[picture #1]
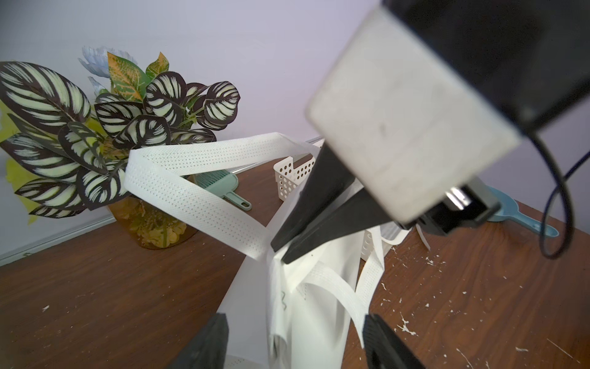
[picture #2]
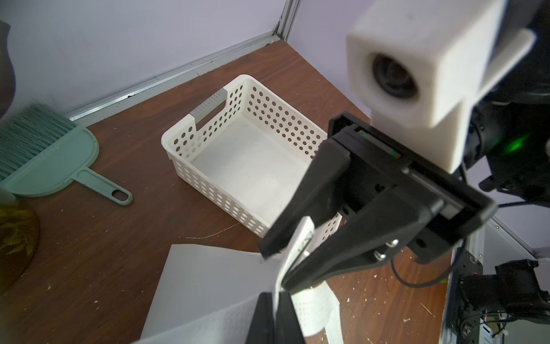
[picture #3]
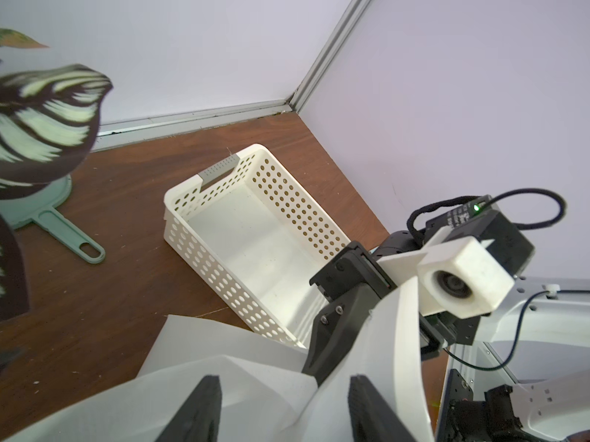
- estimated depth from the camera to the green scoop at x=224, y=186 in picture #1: 525 millimetres
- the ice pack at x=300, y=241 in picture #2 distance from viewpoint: 110 millimetres
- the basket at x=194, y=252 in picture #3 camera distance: 311 millimetres
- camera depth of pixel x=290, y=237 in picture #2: 123 millimetres
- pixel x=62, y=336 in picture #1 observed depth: 294 millimetres
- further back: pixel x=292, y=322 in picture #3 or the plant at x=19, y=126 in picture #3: Pixel x=292, y=322 in picture #3
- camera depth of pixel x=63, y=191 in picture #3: 300 millimetres
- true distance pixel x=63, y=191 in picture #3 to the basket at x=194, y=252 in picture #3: 177 millimetres
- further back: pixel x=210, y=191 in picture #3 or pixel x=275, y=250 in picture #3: Pixel x=275, y=250 in picture #3
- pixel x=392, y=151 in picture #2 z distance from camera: 114 millimetres
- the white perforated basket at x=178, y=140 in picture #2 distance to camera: 283 millimetres
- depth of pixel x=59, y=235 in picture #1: 417 millimetres
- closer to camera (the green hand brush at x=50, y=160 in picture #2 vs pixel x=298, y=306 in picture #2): Pixel x=298, y=306 in picture #2
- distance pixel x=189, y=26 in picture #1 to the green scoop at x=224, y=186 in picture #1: 308 millimetres
